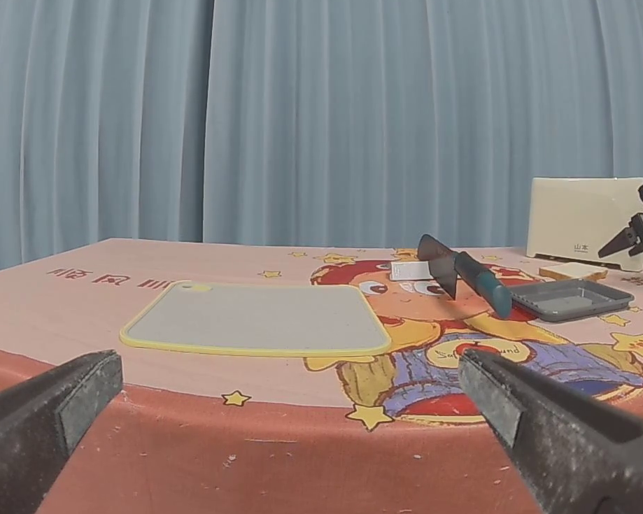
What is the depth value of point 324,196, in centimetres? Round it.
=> About 125 cm from the camera.
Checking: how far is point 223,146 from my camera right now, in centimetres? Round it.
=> 121 cm or so.
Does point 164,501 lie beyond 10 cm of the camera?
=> yes
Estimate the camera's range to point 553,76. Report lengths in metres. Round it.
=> 1.19 m.
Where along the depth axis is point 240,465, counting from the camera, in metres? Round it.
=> That's 0.23 m.
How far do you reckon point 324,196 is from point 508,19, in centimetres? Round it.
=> Straight line: 99 cm.
